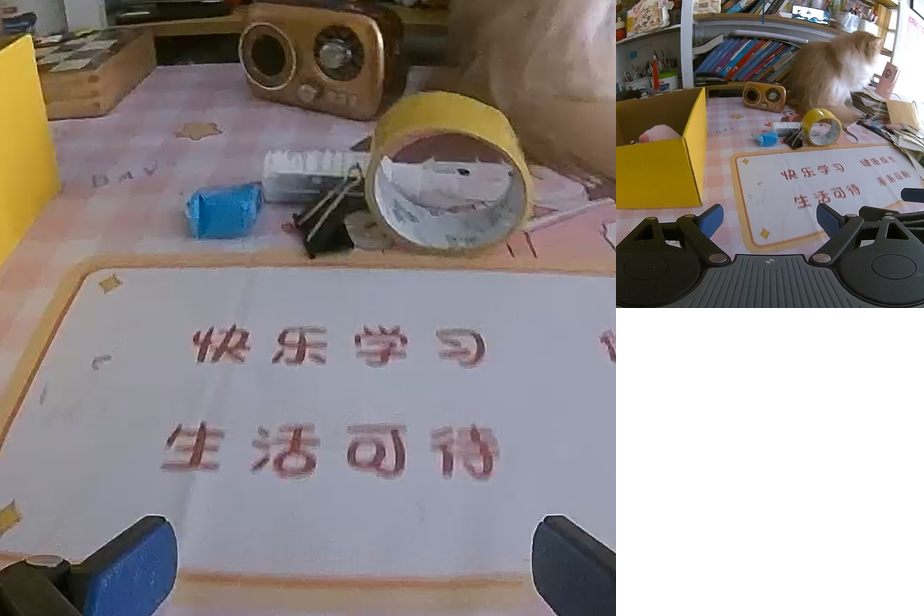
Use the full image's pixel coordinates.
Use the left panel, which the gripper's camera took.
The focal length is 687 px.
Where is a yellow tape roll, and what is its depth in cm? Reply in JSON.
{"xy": [450, 173], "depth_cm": 44.9}
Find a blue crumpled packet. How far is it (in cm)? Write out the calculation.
Position in the image: (226, 210)
Endpoints: (187, 218), (261, 208)
Size in the image = sqrt((261 - 187)^2 + (218 - 208)^2) = 75 px
True size ≈ 4.3 cm
Distance = focal length * true size / size in the image = 687 * 4.3 / 75 = 39.4 cm
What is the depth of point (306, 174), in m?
0.392
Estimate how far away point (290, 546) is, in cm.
23.7
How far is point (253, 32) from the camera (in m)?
0.508
